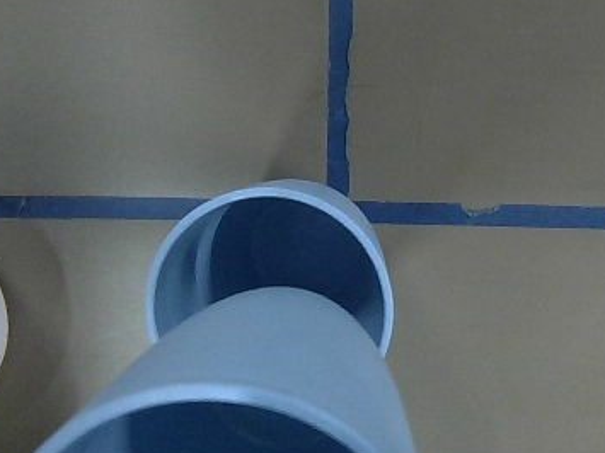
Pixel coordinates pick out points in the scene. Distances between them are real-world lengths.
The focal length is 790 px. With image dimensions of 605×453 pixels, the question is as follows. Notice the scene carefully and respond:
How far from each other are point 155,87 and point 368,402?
8.78 inches

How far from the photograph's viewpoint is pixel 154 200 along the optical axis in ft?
1.161

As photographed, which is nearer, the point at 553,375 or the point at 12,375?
the point at 553,375

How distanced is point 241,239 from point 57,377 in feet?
0.370

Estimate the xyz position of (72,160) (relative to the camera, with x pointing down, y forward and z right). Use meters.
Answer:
(-0.028, 0.355, -0.100)

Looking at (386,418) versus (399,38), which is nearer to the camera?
(386,418)

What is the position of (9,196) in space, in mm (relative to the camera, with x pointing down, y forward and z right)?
(-13, 361, -129)

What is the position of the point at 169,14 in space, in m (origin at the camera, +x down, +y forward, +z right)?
(-0.088, 0.340, -0.055)

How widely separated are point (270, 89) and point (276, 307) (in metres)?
0.154

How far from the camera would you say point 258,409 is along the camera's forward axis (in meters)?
0.245

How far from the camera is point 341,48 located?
0.334 m

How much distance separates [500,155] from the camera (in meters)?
0.334

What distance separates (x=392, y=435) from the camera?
0.506 ft

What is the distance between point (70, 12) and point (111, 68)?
28 mm

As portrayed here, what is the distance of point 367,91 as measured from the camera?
1.102 ft

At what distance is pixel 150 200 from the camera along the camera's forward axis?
35.4cm

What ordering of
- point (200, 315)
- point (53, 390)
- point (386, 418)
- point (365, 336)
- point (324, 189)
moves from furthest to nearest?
point (53, 390) > point (324, 189) > point (365, 336) > point (200, 315) > point (386, 418)

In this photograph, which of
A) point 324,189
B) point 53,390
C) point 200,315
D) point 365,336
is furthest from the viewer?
point 53,390

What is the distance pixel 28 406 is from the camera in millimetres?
377

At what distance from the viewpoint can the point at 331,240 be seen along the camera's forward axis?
34.3cm

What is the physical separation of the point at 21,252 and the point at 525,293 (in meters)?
0.225

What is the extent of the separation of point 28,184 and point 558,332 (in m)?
0.243
